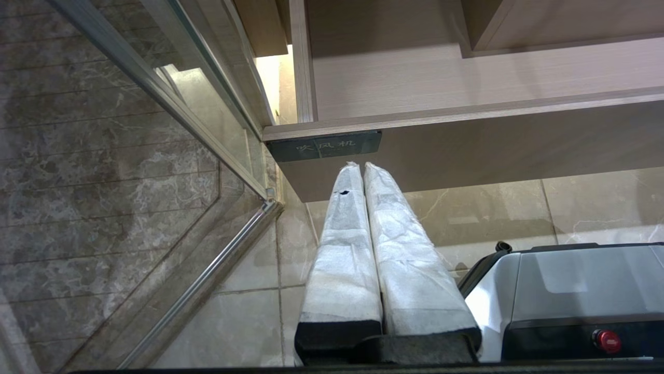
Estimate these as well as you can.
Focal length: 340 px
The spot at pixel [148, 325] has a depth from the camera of 50.4 cm.
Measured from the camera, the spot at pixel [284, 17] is 43.8 cm away.
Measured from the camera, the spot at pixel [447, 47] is 45.7 cm away.
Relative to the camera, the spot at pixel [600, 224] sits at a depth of 54.8 cm.
